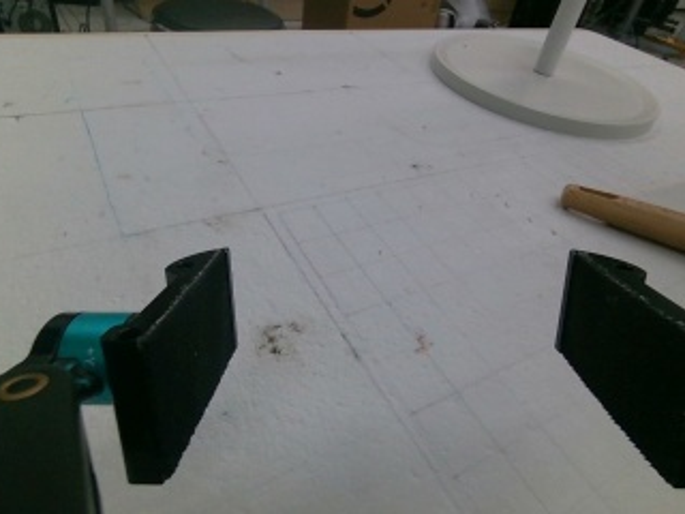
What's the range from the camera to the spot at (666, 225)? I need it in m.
0.252 metres.
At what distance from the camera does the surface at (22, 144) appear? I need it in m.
Estimated at 0.252 metres.
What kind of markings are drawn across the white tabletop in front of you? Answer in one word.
Lines
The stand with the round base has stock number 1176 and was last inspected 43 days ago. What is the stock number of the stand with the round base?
The stand's stock number is 1176.
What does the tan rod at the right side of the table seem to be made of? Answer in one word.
Wood
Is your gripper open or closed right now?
It is open.
